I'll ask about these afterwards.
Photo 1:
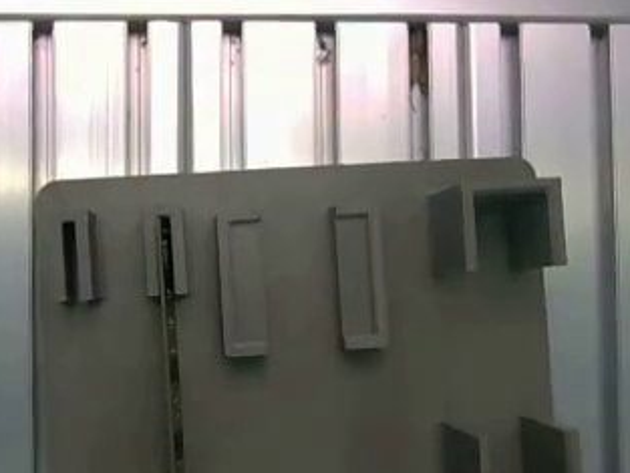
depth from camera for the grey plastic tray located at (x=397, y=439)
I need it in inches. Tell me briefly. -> Depth: 12.9 inches.
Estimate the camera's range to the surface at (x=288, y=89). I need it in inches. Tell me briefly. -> It's 13.4 inches away.
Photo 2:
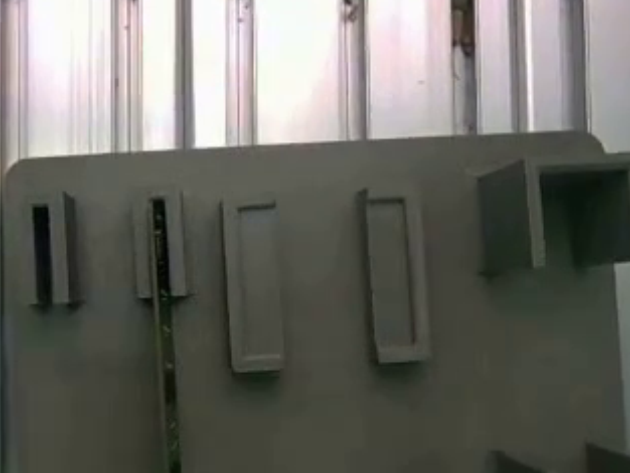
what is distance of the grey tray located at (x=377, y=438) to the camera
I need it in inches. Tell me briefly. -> It's about 10.6 inches away.
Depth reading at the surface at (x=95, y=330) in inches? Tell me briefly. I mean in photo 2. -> It's about 10.2 inches away.
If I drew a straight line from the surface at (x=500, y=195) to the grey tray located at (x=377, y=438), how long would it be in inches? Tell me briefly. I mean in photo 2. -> The distance is about 3.5 inches.
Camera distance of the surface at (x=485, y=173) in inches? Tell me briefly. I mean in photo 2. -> 11.1 inches, roughly.
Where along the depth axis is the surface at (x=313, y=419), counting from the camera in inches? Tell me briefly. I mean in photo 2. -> It's roughly 10.5 inches from the lens.
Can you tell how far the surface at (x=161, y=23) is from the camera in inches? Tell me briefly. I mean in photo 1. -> Estimated at 13.2 inches.
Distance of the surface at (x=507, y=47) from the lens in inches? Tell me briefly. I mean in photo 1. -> I'd say 14.2 inches.
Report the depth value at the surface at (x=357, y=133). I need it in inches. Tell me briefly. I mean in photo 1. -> Its depth is about 13.5 inches.
